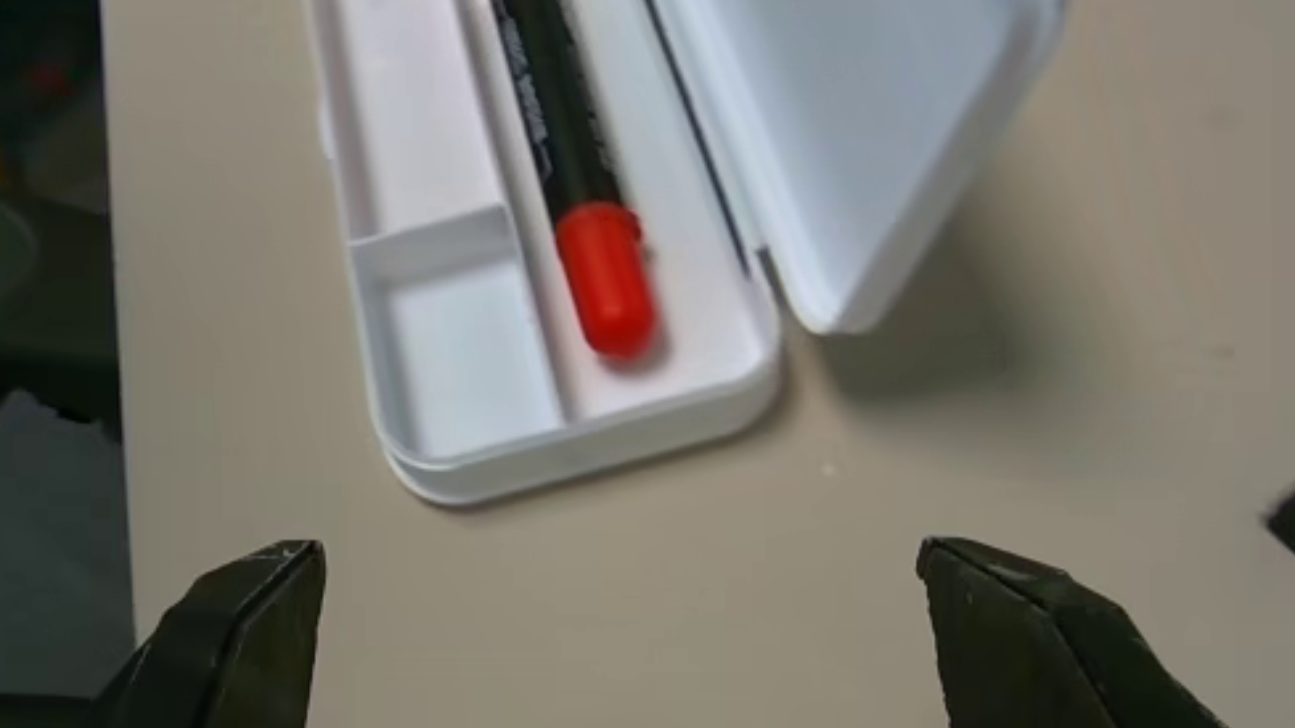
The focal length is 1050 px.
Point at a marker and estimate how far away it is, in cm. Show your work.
Pixel: (599, 239)
Opposite edges: (532, 157), (601, 137)
Size in pixels = sqrt((601 - 532)^2 + (157 - 137)^2) = 72 px
Actual size ≈ 1.6 cm
Distance from the camera = focal length * actual size / size in pixels = 1050 * 1.6 / 72 = 23.3 cm
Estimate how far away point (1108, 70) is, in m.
0.238
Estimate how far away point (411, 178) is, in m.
0.251
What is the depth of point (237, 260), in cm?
25.3
